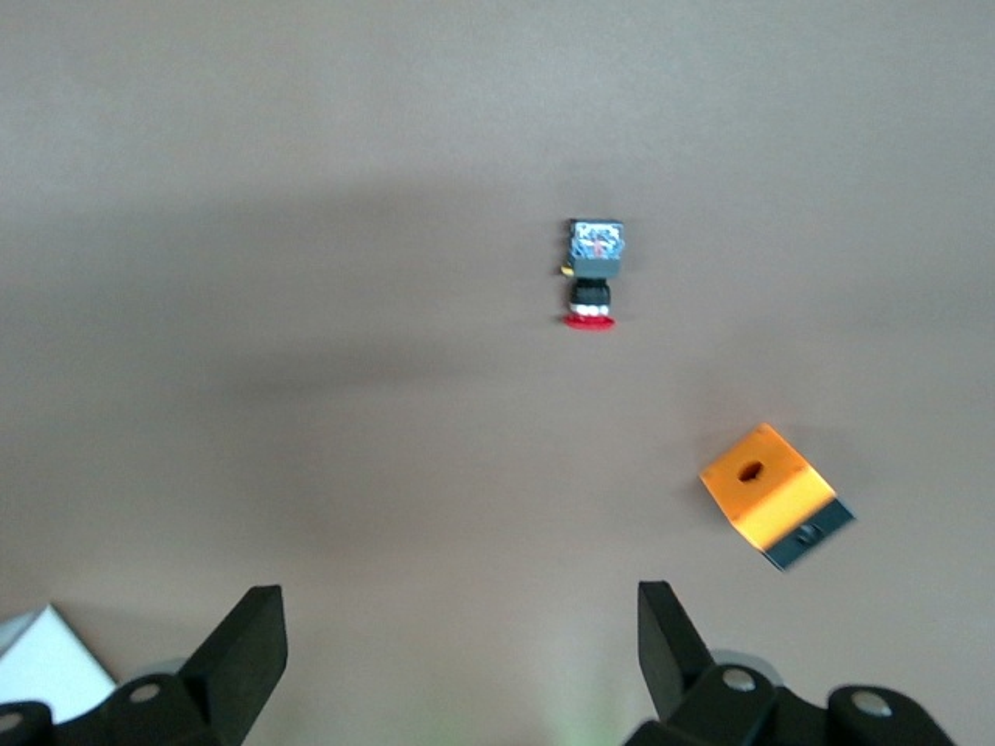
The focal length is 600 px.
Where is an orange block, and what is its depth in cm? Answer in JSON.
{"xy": [775, 495], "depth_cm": 43.7}
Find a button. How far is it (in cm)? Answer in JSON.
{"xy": [594, 272], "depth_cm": 42.3}
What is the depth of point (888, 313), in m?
0.47
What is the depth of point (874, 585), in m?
0.56
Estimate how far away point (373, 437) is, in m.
0.49
